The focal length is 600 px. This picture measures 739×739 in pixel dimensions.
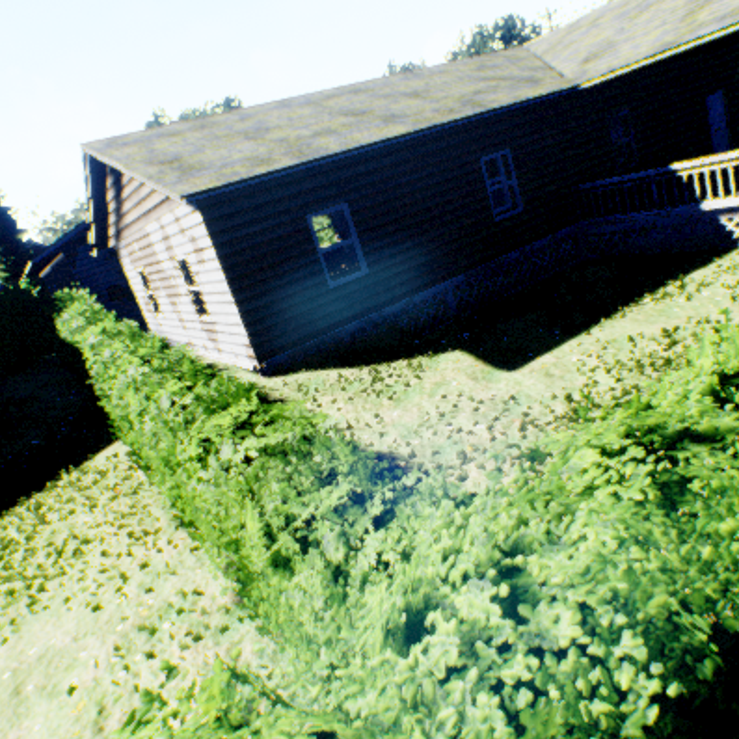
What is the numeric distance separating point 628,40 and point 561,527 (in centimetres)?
1544

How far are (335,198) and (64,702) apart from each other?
10.0 metres

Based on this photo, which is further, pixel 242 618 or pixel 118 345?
pixel 118 345

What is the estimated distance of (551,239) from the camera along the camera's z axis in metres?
16.0

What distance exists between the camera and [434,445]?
8466 mm

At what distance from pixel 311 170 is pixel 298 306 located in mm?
2827

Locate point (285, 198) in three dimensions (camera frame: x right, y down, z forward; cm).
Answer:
(-169, -350, 1217)

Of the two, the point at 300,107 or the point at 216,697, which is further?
the point at 300,107

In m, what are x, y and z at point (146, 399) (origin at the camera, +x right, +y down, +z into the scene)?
(-3.16, 0.42, 8.53)

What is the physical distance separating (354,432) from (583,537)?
6666 millimetres

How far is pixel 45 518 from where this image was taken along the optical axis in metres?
9.14

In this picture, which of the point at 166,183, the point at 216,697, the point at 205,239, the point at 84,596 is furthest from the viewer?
the point at 205,239

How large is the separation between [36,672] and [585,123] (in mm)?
17045

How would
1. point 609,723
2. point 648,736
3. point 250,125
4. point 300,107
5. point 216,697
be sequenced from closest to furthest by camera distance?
1. point 609,723
2. point 648,736
3. point 216,697
4. point 250,125
5. point 300,107

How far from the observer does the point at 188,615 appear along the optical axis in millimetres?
6467

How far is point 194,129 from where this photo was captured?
14.8m

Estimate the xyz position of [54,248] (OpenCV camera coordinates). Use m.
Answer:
(-11.96, -4.63, 22.95)

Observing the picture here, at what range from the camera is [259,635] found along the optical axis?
5.83 m

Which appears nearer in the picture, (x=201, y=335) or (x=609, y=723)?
(x=609, y=723)

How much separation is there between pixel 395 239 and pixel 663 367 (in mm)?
6858

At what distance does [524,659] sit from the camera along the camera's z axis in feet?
7.03

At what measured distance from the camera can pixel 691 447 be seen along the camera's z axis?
10.9ft

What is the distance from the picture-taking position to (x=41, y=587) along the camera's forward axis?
25.0 feet
